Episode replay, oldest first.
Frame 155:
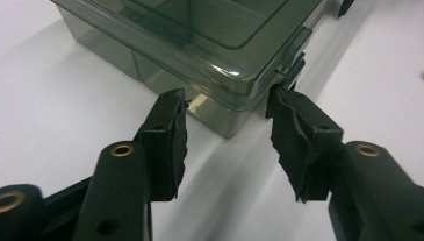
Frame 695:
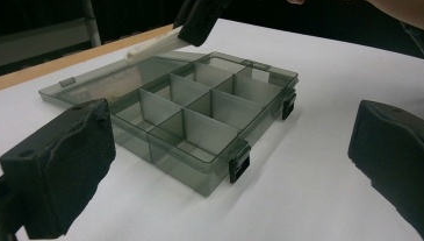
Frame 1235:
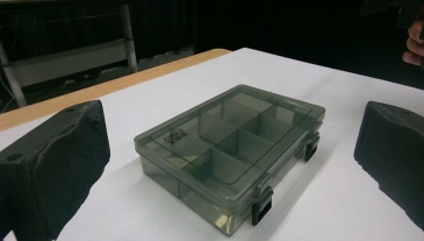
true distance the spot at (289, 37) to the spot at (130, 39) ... 108 cm
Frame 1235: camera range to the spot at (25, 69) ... 138 cm
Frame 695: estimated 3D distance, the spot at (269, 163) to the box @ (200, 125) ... 8 cm
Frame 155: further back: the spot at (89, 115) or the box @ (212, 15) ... the spot at (89, 115)
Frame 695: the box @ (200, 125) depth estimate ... 24 cm
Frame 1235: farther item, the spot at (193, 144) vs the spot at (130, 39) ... the spot at (130, 39)
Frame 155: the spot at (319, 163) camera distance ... 8 cm
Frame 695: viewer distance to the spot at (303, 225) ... 19 cm
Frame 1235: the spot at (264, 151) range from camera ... 28 cm
